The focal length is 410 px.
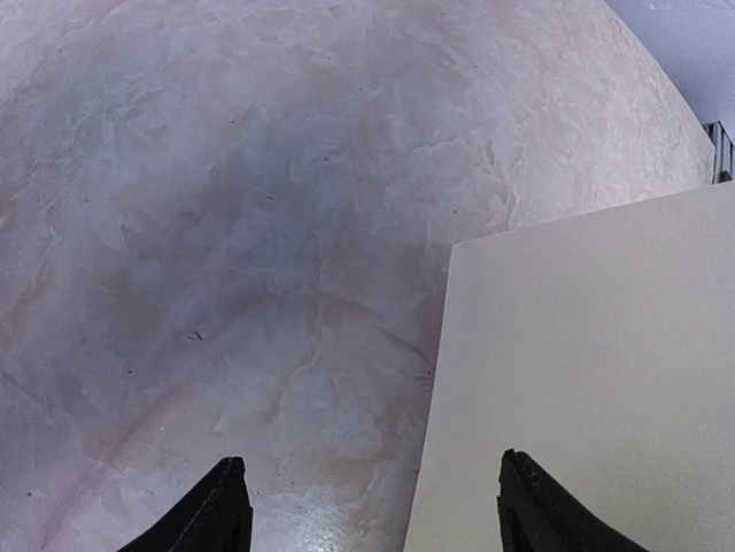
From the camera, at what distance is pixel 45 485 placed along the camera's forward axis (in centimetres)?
13.2

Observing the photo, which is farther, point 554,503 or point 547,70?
point 547,70

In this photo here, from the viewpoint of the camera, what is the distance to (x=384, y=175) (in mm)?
214

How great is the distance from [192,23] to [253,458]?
24.0cm

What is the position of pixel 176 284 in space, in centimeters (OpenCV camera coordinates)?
(-8.8, 0.4, 17.1)

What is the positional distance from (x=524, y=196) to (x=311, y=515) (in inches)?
8.73

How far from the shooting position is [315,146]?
0.20 m

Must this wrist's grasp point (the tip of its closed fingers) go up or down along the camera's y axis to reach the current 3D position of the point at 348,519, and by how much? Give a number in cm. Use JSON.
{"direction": "down", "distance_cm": 6.9}

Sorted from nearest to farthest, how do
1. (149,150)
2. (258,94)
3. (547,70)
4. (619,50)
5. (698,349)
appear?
(698,349), (149,150), (258,94), (547,70), (619,50)

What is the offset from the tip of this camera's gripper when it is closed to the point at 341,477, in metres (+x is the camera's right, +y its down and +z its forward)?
(-0.014, 0.046, 0.086)

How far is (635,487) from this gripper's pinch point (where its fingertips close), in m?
0.09

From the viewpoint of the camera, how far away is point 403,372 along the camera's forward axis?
199 mm

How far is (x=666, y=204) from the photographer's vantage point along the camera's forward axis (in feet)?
0.46

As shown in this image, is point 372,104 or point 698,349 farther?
point 372,104

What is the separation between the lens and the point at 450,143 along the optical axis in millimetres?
232

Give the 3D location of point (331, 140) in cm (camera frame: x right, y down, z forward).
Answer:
(-2.0, -7.2, 20.7)

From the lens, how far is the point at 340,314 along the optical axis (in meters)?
0.19

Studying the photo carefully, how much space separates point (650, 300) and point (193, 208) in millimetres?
202

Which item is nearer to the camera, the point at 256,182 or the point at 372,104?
the point at 256,182

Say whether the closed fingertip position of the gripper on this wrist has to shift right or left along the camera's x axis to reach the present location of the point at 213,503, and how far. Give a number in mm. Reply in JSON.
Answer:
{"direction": "left", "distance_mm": 34}

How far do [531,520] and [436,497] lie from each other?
11.7cm

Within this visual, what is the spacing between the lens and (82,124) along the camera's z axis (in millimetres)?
165

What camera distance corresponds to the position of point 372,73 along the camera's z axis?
0.734 feet

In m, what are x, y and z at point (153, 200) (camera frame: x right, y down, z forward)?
(-0.103, -0.036, 0.173)

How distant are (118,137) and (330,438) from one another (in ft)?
0.60

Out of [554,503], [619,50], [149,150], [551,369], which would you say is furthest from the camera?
[619,50]

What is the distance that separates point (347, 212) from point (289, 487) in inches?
5.43
